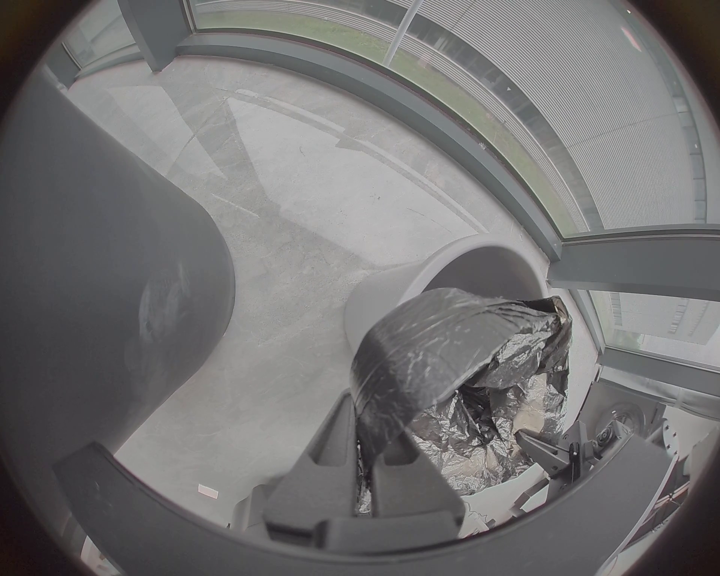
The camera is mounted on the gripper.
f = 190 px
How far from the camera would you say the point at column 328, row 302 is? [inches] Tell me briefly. Close to 13.2 inches.
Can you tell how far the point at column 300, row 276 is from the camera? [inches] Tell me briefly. The depth is 12.6 inches.
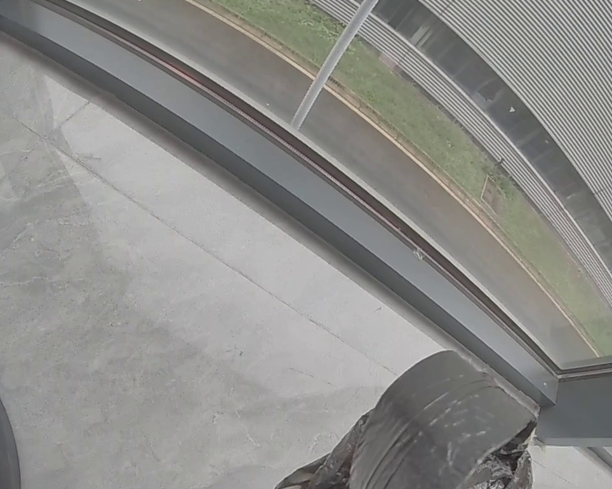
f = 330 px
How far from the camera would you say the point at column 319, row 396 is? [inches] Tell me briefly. Close to 15.6 inches.
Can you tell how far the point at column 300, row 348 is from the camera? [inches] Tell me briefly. The depth is 16.3 inches.
